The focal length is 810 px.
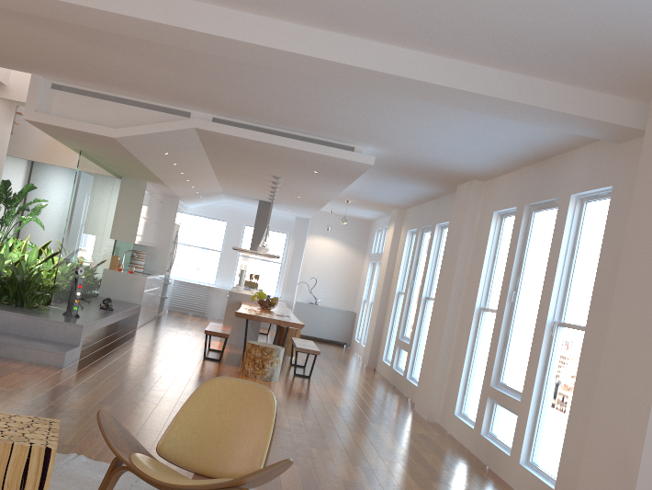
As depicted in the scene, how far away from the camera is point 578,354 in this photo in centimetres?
577

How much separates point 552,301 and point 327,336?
1099 centimetres

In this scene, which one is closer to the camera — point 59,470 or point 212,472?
point 212,472

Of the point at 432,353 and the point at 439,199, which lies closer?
the point at 432,353

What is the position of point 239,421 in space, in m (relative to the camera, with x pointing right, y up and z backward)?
(-0.43, -0.87, -4.02)

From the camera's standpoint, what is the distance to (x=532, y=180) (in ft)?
24.2

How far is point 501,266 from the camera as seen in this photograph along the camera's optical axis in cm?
814

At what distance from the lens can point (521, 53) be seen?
4.68 meters

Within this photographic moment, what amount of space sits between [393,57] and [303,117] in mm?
2426

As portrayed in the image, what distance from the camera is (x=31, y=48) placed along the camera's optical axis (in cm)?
672

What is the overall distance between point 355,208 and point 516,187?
7.45 m

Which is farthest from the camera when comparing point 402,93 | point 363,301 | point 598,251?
point 363,301

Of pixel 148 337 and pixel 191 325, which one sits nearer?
pixel 148 337

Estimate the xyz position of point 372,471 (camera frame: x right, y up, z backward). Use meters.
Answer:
(0.34, -1.66, -5.95)

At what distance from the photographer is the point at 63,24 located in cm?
572

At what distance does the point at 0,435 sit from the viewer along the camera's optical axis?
3.03 meters

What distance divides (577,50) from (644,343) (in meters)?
1.64

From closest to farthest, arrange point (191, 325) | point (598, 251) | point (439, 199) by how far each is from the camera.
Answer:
point (598, 251) < point (439, 199) < point (191, 325)

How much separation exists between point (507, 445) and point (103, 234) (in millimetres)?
7457

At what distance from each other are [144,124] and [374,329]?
6669 millimetres

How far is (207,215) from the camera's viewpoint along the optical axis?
17.9 metres

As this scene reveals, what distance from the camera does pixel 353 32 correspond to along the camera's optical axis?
4.91m

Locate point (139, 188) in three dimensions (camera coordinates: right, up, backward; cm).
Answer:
(-291, 87, -1272)
